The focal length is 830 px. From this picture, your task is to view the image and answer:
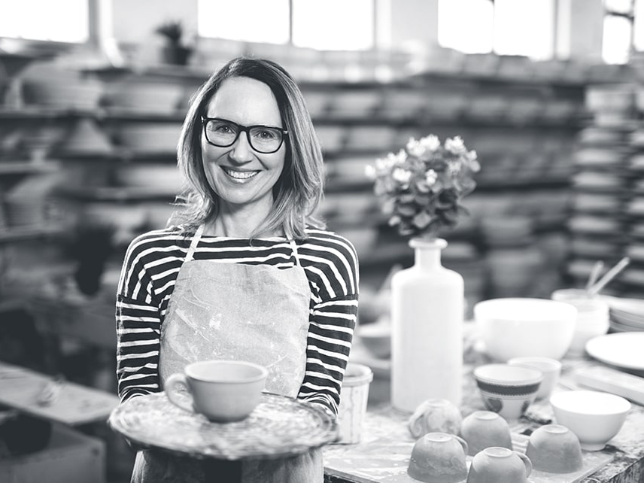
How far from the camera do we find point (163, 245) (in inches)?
64.4

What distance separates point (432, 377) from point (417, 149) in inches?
22.5

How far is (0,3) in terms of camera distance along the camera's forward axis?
4905mm

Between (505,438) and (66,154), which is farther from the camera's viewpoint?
(66,154)

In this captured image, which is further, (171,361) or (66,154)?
(66,154)

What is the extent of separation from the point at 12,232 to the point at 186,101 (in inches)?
52.1

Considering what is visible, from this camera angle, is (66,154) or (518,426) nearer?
(518,426)

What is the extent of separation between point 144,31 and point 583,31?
5.83 m

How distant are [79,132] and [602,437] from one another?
3.97 metres

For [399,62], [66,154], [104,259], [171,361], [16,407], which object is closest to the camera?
[171,361]

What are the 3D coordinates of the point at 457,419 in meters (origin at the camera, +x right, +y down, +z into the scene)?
(0.29, 0.39, 1.79)

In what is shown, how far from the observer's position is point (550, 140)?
8.42 meters

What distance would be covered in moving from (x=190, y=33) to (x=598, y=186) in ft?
10.1

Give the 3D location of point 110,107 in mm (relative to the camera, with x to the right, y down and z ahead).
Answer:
(-1253, -793, 4921)

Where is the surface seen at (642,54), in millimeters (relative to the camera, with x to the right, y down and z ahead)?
(2775, -1621, 7190)

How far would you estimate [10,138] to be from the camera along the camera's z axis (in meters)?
5.00

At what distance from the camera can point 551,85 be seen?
8.17 meters

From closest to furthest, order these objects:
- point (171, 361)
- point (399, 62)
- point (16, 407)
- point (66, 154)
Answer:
point (171, 361) < point (16, 407) < point (66, 154) < point (399, 62)

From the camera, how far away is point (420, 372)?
2.05 metres

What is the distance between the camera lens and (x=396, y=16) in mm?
7360

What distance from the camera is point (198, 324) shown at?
5.11 feet

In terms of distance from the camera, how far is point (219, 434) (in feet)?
3.85

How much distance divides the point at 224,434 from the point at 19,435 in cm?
204
